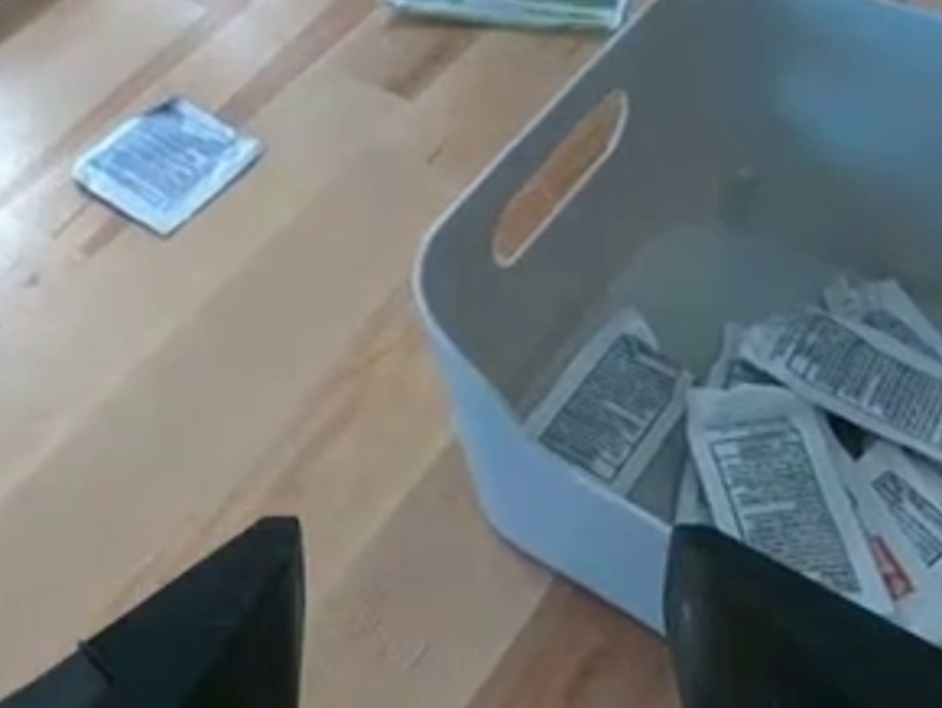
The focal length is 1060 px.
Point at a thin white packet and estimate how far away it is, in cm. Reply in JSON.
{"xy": [605, 417], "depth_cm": 27.4}
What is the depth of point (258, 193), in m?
0.344
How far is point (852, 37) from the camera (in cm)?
25.3
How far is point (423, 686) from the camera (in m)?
0.244
